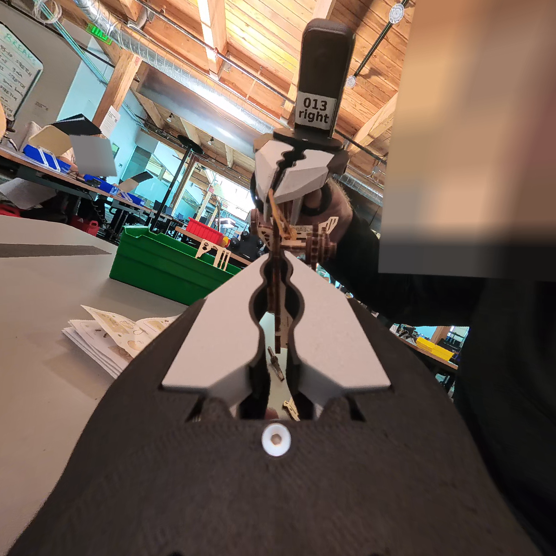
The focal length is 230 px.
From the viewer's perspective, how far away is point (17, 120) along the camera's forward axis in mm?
4700

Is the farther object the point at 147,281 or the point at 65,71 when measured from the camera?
the point at 65,71

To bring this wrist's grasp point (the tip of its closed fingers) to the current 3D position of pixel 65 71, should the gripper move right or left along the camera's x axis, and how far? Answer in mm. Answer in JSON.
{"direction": "left", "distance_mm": 4366}

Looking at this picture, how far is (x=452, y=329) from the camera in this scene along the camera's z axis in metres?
4.28

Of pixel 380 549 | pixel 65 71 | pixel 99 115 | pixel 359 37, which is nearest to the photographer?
pixel 380 549

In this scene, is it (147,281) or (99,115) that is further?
(99,115)

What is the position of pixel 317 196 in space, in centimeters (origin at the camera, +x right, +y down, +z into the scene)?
(3.6, -7.5, 21.5)

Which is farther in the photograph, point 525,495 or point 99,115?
point 99,115

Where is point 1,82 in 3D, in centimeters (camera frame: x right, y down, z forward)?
(-122.8, -86.8, 103.5)

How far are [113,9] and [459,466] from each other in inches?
229.28

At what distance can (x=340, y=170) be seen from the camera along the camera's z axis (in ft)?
0.66

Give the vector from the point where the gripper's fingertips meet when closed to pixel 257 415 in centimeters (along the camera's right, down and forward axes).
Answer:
(-2.1, 15.7, 8.8)

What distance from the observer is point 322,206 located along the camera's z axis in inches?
8.80

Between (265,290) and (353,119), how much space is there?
178.36 inches

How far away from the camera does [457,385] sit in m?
0.32

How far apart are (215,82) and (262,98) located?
33.19 inches

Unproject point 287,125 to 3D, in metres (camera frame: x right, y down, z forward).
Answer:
(0.167, -2.546, 3.903)

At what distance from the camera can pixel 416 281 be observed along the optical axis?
0.37 m

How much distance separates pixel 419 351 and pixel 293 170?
110.07 inches

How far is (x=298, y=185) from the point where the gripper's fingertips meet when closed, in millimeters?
51

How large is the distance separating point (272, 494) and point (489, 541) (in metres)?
0.04

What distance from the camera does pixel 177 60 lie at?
3.29 metres

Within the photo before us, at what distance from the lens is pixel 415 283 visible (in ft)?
1.21

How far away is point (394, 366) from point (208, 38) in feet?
14.27

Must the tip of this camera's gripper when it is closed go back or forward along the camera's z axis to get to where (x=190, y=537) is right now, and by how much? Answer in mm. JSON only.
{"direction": "back", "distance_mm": 114}

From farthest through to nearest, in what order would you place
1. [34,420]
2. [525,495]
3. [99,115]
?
[99,115] → [525,495] → [34,420]

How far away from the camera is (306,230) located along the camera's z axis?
0.505ft
